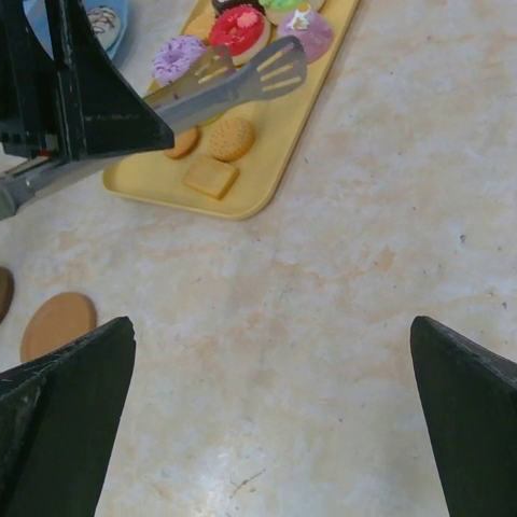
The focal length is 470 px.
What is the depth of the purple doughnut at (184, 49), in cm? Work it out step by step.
True size ≈ 6.4 cm
Opposite edges: (155, 78), (196, 37)
Size in the image = √((196 − 155)² + (78 − 37)²) = 58 px
Depth = focal length × true size / size in the image = 470 × 6.4 / 58 = 51.9 cm
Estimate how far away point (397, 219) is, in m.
0.359
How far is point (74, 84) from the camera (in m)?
0.256
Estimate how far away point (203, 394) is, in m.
0.365
